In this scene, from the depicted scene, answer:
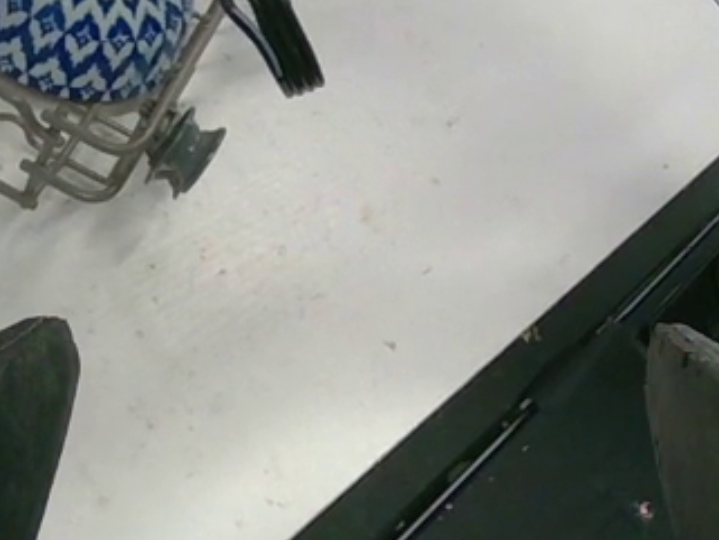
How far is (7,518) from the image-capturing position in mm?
127

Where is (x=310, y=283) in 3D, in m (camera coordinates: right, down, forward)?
(-0.023, 0.006, 0.469)

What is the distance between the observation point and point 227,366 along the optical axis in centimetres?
43.1

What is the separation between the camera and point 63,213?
424 mm

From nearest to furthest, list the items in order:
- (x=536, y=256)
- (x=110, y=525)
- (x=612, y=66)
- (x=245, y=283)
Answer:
(x=110, y=525), (x=245, y=283), (x=536, y=256), (x=612, y=66)

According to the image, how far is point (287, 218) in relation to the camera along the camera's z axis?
479 mm

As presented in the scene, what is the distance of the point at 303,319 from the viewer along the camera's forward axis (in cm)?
45.9

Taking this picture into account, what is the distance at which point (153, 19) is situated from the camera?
428mm

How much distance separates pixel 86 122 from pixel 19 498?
1.080ft

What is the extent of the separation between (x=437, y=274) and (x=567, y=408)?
100 millimetres

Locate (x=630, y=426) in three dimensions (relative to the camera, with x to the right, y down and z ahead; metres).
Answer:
(0.148, 0.085, 0.528)

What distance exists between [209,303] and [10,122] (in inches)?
4.57

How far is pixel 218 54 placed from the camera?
1.636ft

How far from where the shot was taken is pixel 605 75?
0.651 m

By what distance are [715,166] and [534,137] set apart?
0.544 feet

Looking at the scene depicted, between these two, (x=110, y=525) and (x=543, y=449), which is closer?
(x=110, y=525)

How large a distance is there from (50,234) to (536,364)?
0.842 ft

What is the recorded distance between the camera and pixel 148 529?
386 millimetres

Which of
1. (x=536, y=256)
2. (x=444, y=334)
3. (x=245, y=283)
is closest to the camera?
(x=245, y=283)

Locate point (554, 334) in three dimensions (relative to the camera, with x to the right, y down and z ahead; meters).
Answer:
(0.108, 0.035, 0.533)

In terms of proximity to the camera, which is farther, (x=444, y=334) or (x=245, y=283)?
(x=444, y=334)

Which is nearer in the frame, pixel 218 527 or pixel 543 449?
pixel 218 527

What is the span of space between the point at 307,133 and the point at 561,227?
165 millimetres
